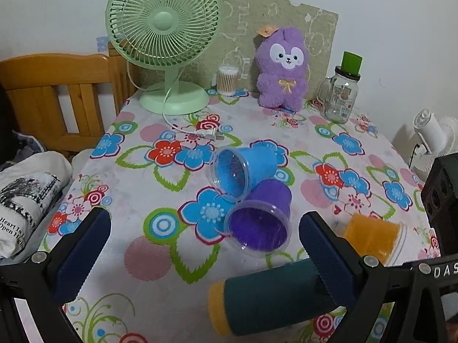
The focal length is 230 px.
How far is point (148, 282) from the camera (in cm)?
21.0
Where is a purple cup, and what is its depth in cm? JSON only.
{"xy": [259, 225], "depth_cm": 26.4}
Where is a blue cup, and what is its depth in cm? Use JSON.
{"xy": [247, 170], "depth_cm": 27.9}
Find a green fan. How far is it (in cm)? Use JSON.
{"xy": [165, 9], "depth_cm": 34.0}
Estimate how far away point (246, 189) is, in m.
0.278
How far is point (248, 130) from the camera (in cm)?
47.5
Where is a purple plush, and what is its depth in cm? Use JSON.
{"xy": [282, 55], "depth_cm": 51.2}
